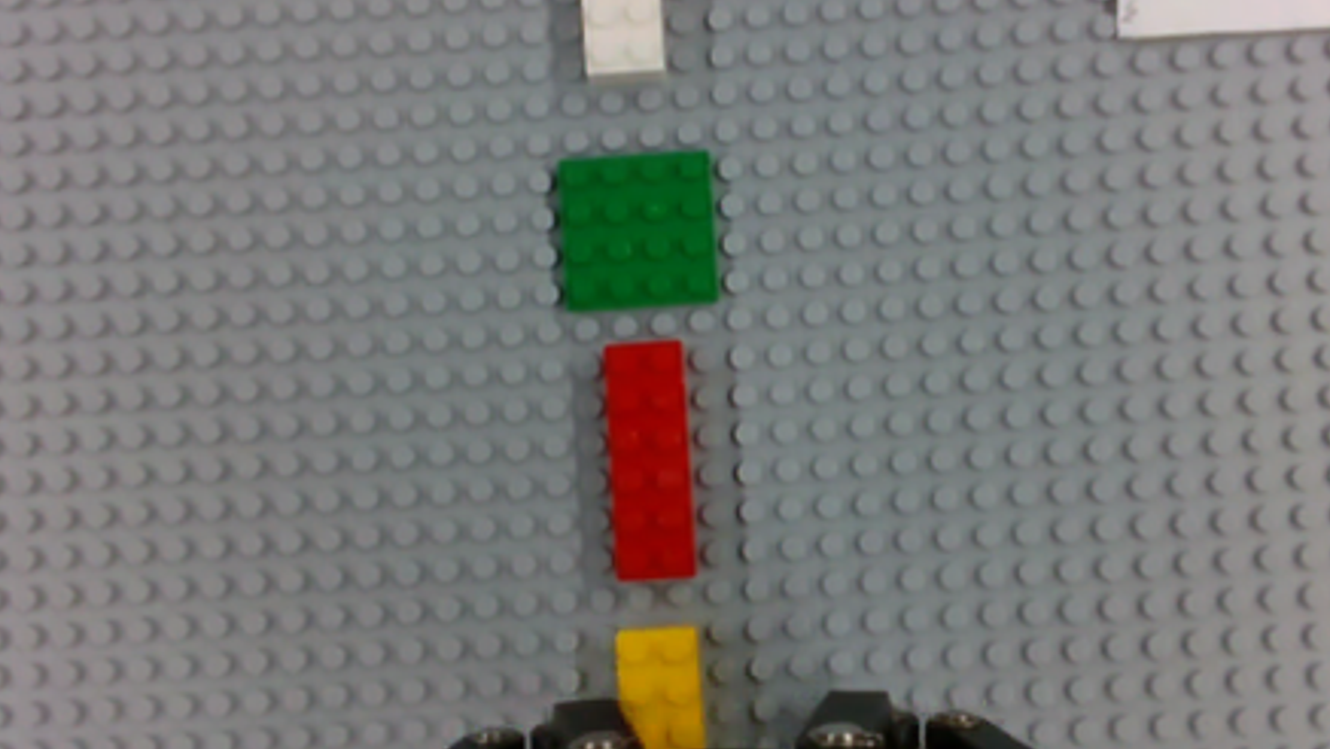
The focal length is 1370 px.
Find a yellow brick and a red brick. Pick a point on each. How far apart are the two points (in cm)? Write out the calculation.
Yellow brick: pixel (661, 677), depth ≈ 27.2 cm
Red brick: pixel (652, 458), depth ≈ 27.4 cm
Difference across the image ≈ 4.3 cm
Depth difference = 27.4 - 27.2 = 0.2 cm
Straight-line distance = √(difference across the image² + depth difference²) = √(4.3² + 0.2²) = 4.3 cm
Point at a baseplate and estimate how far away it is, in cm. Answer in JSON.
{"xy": [202, 470], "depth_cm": 28.4}
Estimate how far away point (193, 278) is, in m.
0.287
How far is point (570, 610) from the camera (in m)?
0.279
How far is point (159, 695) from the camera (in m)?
0.282
